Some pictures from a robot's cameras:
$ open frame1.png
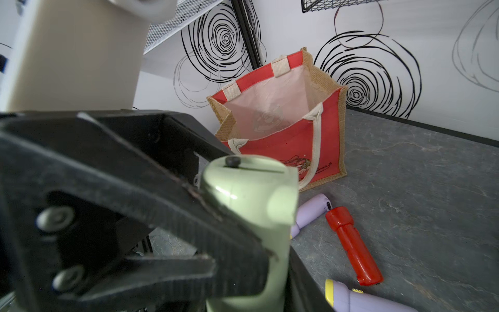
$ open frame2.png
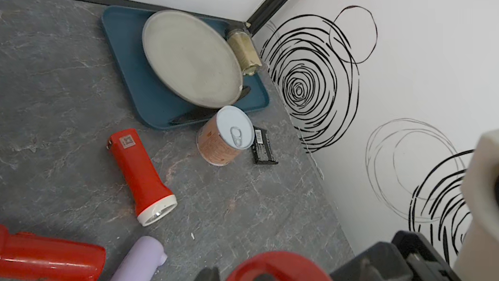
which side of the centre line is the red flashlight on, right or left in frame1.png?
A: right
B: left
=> A
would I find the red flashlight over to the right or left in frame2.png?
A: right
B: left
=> B
